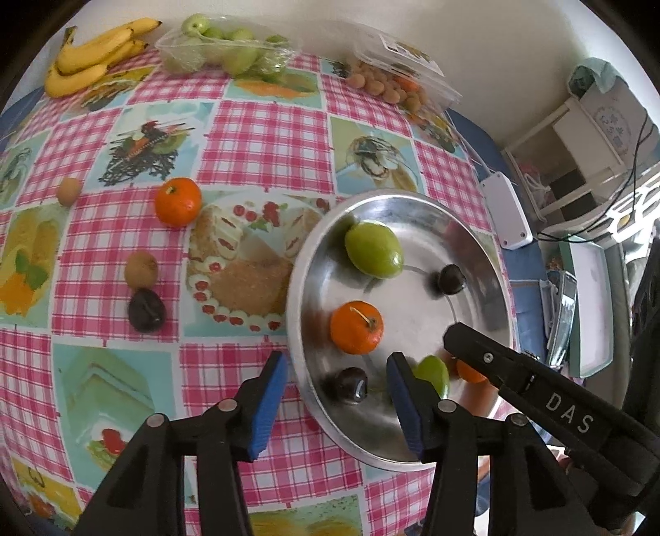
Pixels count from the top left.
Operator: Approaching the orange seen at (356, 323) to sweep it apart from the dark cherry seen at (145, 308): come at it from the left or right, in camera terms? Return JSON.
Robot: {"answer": "left"}
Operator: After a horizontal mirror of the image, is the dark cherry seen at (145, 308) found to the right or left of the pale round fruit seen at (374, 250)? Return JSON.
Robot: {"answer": "right"}
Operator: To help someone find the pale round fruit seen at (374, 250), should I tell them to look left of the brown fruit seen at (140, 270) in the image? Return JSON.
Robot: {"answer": "no"}
